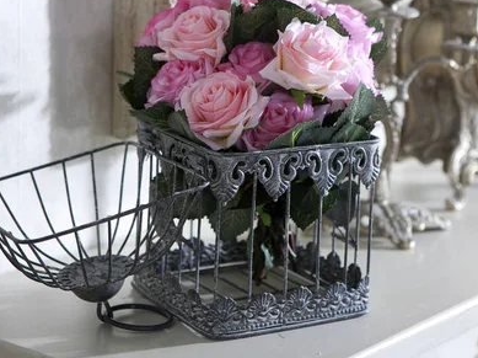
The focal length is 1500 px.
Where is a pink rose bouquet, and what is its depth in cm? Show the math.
Pixel: (257, 83)
Edge pixels: (139, 38), (372, 127)
Apparent size = sqrt((372 - 139)^2 + (127 - 38)^2) = 249 px
Physical size: about 20.3 cm
Distance = focal length * physical size / apparent size = 1500 * 20.3 / 249 = 122.3 cm
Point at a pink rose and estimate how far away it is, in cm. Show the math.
Pixel: (310, 60)
Edge pixels: (274, 47), (349, 73)
Apparent size = sqrt((349 - 274)^2 + (73 - 47)^2) = 79 px
Physical size: about 6.3 cm
Distance = focal length * physical size / apparent size = 1500 * 6.3 / 79 = 119.6 cm
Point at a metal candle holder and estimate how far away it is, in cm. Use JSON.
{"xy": [397, 97], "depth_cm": 149.2}
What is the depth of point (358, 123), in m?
1.254
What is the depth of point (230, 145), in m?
1.191
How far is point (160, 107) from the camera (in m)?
1.238
